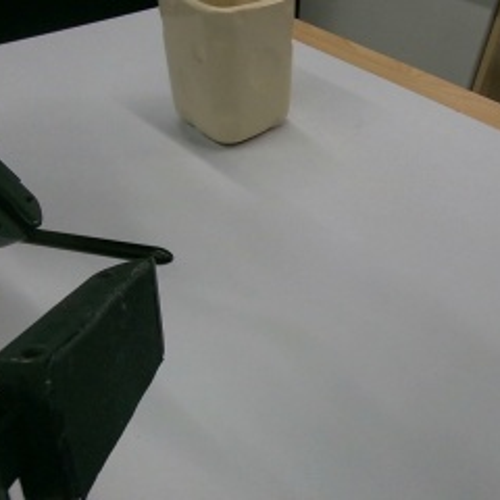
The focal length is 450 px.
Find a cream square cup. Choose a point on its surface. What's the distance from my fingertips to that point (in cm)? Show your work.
Where the fingertips would meet: pixel (347, 276), depth ≈ 11.2 cm
Cream square cup: pixel (228, 63), depth ≈ 31.8 cm
Ahead = object depth − fingertip depth = 31.8 − 11.2 = 20.6 cm
Right of the fingertips ≈ -6.8 cm
Down from the fingertips ≈ -13.7 cm
Straight-line distance = √(ahead² + right² + down²) = √(20.6² + (-6.8)² + (-13.7)²) = 25.7 cm
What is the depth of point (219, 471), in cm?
19.7
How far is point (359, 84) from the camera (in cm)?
46.9
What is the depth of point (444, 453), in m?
0.210
